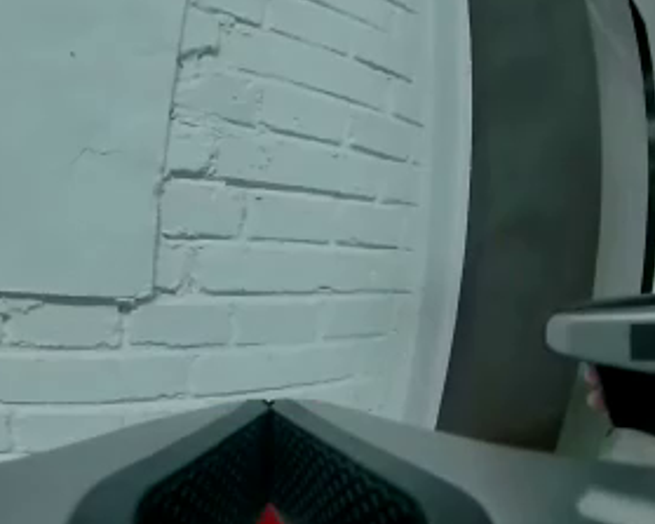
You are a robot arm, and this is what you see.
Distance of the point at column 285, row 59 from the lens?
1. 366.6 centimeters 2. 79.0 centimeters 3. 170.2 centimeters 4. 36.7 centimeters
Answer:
4
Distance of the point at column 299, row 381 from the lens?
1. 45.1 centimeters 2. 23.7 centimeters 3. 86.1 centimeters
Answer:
1
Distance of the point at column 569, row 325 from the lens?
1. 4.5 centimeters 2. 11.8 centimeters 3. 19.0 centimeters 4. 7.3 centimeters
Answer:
3
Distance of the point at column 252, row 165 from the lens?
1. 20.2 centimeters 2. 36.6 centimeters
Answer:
2
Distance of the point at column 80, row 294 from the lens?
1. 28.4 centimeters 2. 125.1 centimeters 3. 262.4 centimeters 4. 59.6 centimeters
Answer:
1
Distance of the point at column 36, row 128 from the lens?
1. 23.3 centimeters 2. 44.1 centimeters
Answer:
1
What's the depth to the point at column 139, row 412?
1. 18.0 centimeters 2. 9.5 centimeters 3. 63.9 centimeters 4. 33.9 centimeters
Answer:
4
